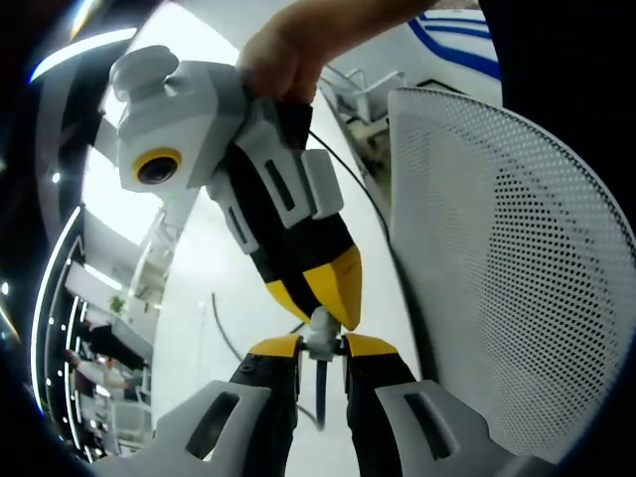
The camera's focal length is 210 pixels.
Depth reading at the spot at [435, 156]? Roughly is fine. 14 cm
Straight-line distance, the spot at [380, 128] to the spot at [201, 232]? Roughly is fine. 159 cm
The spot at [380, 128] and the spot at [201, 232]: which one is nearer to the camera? the spot at [201, 232]
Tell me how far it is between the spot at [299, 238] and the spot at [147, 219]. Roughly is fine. 351 cm
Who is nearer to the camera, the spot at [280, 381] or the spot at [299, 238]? the spot at [280, 381]
